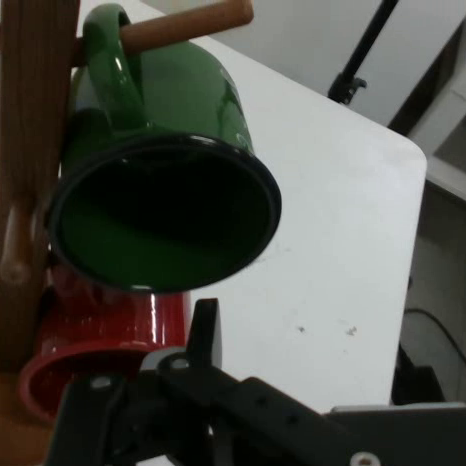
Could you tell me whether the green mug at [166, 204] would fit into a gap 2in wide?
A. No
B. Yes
A. No
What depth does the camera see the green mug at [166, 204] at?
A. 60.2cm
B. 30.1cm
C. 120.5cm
B. 30.1cm
